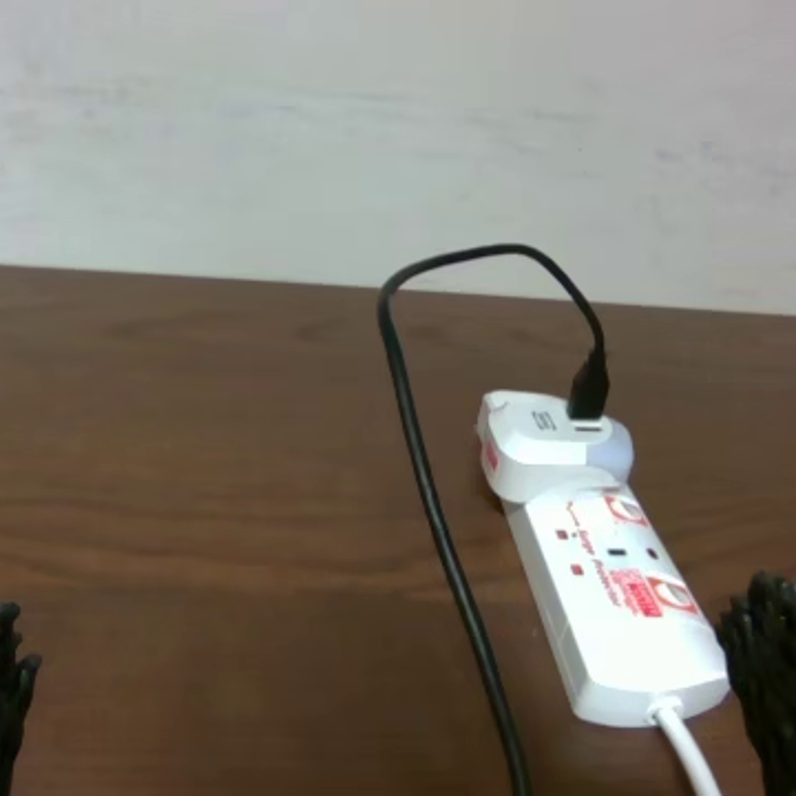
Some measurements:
Input: How far would the fingers have to move in a straight line to touch the socket at x=622, y=598?
Output: roughly 23.0 centimeters
